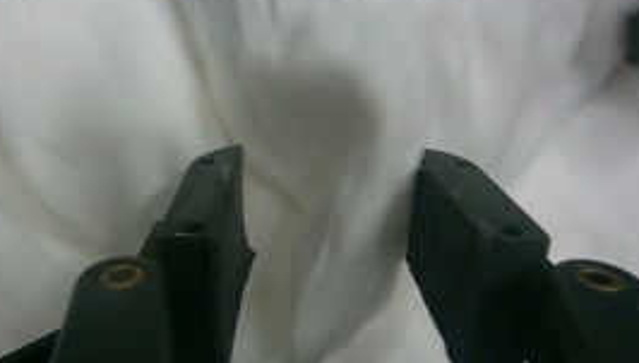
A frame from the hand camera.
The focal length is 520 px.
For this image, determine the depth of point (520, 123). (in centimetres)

~22.0 cm.

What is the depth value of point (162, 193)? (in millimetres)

~171 mm.

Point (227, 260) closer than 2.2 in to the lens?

No.

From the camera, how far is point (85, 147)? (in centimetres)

~16.5 cm.

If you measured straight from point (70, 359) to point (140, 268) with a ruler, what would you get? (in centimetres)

~1.9 cm.

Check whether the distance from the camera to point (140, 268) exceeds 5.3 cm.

Yes.

